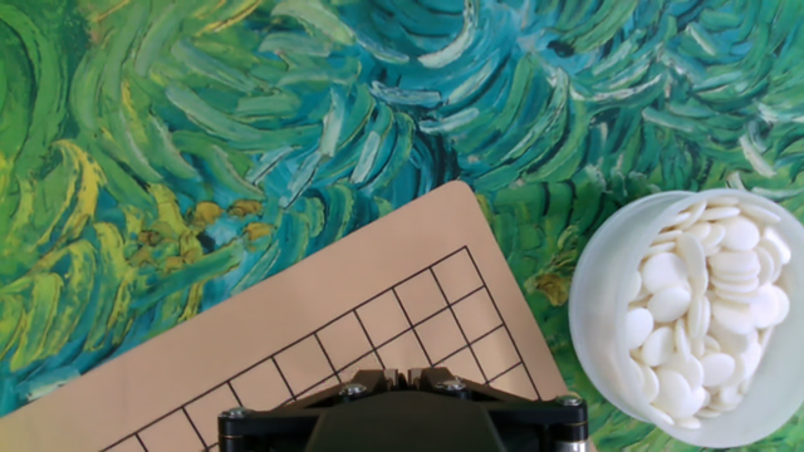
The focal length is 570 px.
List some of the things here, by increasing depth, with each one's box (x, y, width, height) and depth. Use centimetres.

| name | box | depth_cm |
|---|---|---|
| white plastic bowl | [569, 190, 235, 258] | 28.7 |
| beige grid game board | [0, 182, 567, 270] | 29.7 |

